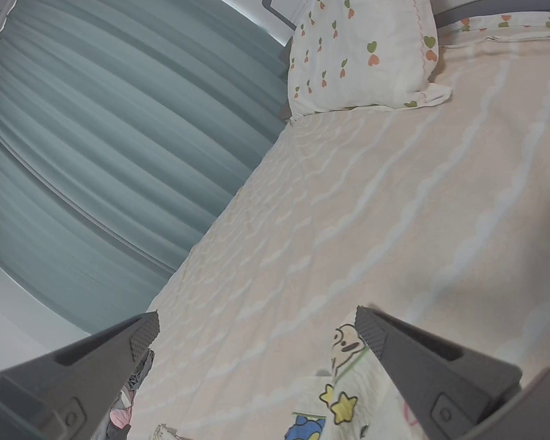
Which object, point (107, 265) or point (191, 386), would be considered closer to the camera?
point (191, 386)

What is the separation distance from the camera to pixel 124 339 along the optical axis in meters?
0.058

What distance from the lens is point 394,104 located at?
306 mm

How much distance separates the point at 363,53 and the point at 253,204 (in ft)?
1.634

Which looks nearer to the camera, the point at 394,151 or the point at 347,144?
the point at 394,151

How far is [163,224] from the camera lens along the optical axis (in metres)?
1.323

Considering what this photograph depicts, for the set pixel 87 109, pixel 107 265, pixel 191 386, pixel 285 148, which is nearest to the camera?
pixel 191 386

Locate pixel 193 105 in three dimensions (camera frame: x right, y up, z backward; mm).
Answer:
(-464, 663, -1058)

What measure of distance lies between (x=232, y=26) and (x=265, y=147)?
2.541 feet

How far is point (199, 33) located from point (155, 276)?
1.720 meters

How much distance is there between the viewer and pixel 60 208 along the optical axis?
3.637 ft

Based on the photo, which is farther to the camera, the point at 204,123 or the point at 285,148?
the point at 204,123

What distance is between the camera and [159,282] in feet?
4.950

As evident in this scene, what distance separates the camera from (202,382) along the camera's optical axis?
0.303 metres

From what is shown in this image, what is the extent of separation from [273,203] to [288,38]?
3.187ft

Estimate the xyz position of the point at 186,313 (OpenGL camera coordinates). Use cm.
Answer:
(-26.9, -29.4, -58.8)

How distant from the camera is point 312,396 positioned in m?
0.167

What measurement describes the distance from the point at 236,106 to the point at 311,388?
1.295m

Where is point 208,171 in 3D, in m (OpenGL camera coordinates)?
(-0.404, 0.298, -1.235)

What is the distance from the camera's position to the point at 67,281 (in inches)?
54.50

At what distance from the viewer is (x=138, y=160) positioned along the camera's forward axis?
1116 mm

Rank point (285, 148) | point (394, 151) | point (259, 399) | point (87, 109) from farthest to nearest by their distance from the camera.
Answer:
point (87, 109)
point (285, 148)
point (394, 151)
point (259, 399)

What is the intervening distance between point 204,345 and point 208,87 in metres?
1.242
